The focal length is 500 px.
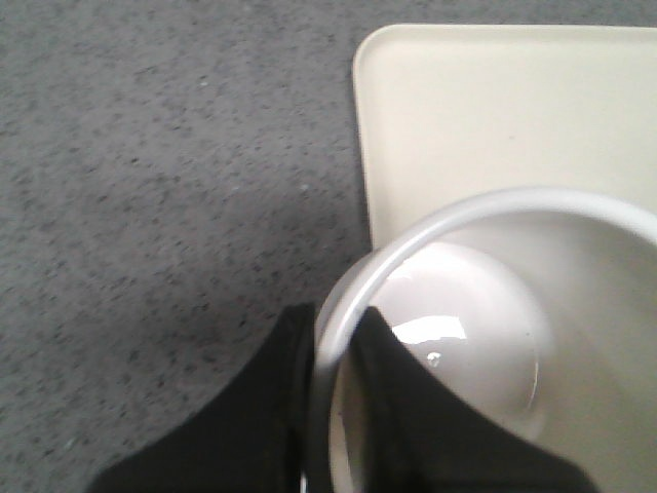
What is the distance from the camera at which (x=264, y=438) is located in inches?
2.60

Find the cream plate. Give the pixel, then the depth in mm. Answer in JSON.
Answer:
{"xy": [513, 113], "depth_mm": 321}

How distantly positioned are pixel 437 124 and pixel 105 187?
0.193m

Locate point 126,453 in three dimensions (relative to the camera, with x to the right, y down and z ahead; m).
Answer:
(-0.092, 0.104, 0.230)

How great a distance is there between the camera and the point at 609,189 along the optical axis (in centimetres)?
31.7

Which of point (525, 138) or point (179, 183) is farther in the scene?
point (525, 138)

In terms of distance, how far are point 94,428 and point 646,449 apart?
217 mm

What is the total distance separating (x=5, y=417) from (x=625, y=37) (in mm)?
425

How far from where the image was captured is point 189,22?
0.302 meters

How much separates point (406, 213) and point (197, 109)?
132 millimetres

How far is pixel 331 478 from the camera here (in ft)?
0.326

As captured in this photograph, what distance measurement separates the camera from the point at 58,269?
0.248 meters

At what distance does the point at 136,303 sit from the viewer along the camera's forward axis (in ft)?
0.820

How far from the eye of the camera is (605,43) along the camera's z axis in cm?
34.6

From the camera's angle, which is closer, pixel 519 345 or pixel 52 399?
pixel 519 345

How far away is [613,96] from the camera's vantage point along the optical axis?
0.338 m

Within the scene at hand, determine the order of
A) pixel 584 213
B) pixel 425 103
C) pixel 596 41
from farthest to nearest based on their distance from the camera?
1. pixel 596 41
2. pixel 425 103
3. pixel 584 213

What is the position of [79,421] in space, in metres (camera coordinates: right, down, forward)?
(-0.114, 0.090, 0.231)
